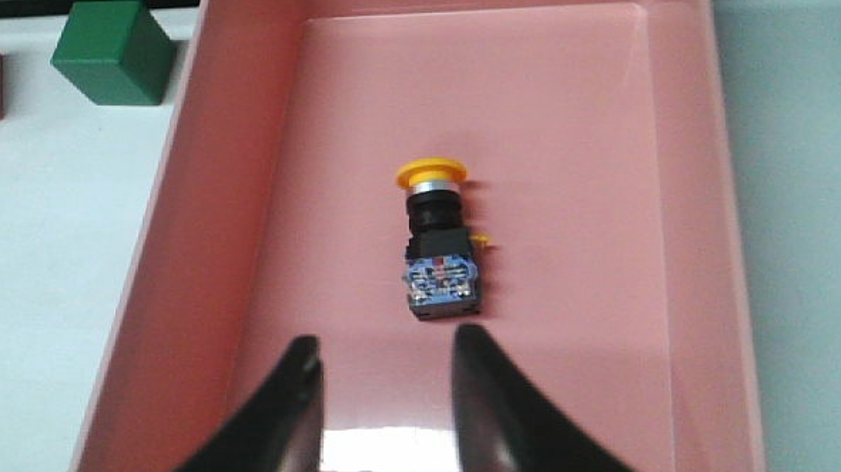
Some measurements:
Relative to my fingers, the pink bin located at (x=508, y=22) is on my right.
Moving straight along its axis, the tool tip reaches the level of the green cube located at (x=111, y=52) after 13.0 in.
The TCP must translate sideways to align with the green cube located at (x=111, y=52), by 6.6 in to the left.
